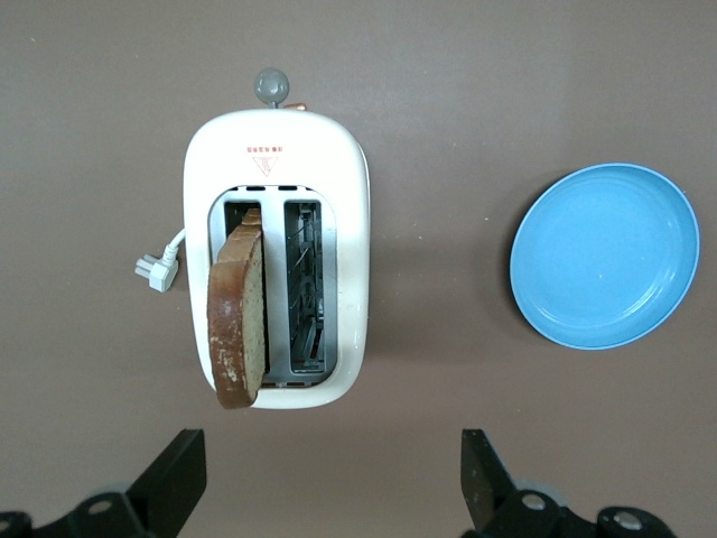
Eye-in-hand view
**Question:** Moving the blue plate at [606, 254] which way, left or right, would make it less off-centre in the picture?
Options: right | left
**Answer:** left

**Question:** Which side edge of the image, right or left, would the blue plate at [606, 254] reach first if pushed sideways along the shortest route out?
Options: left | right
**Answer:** right

